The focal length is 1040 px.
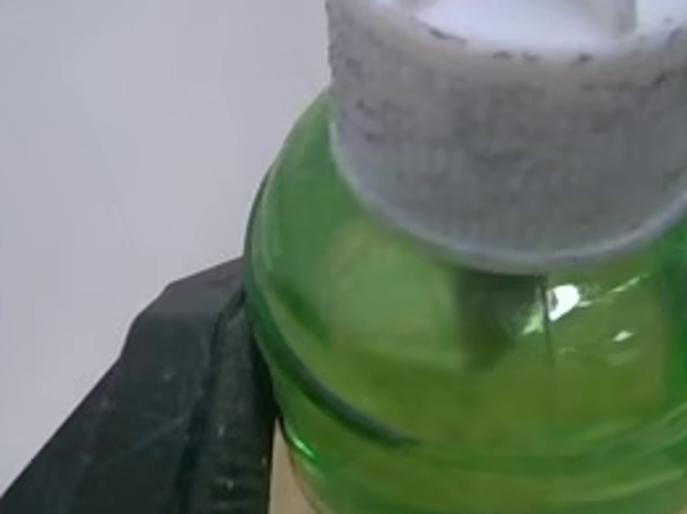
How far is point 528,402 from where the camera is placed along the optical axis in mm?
67

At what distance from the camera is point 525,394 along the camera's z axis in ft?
0.218

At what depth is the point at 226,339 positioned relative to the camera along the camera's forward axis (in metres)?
0.075

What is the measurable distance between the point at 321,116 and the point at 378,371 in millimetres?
19

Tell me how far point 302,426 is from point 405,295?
0.017 meters

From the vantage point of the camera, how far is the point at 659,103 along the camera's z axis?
55 millimetres

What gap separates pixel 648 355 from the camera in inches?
2.64

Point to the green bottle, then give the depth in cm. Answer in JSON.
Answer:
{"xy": [510, 381], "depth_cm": 6.6}

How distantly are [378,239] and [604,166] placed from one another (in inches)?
0.62

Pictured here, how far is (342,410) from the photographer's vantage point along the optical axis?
72 mm

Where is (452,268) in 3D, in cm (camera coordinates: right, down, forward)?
(0.6, 0.1, 6.3)

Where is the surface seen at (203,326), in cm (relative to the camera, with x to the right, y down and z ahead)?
(-1.0, 0.5, 7.5)

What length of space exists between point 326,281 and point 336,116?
1.2cm

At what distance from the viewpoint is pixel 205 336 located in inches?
2.93

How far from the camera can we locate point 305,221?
0.233 ft
